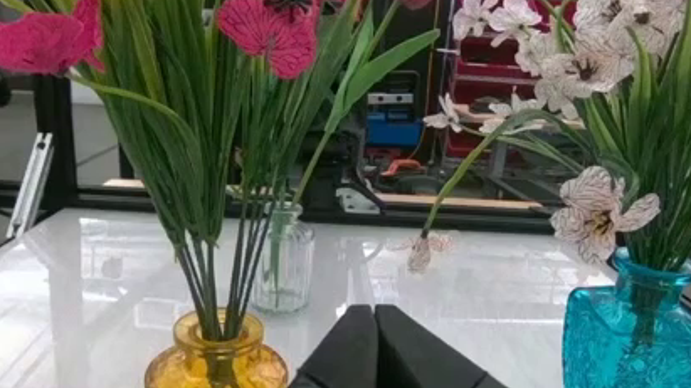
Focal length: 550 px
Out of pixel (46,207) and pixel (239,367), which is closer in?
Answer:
pixel (239,367)
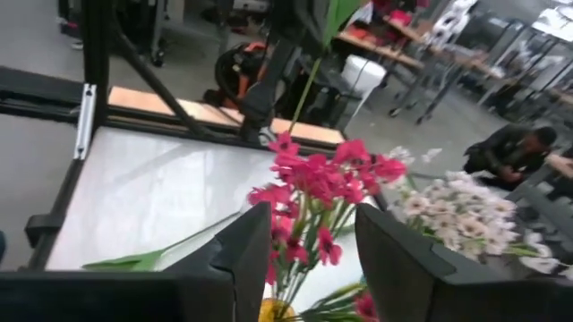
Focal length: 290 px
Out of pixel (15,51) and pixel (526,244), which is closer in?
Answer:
pixel (526,244)
